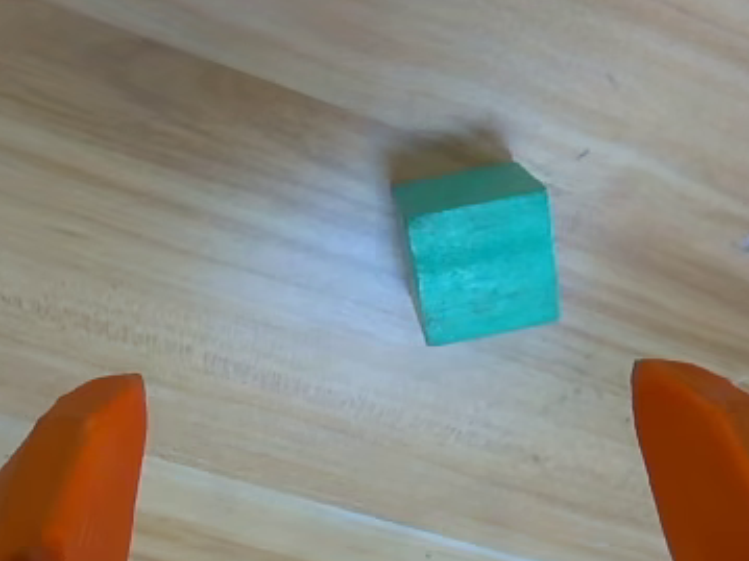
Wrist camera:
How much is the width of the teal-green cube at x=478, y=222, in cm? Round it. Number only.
4

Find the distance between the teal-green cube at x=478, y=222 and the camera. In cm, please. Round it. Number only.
23

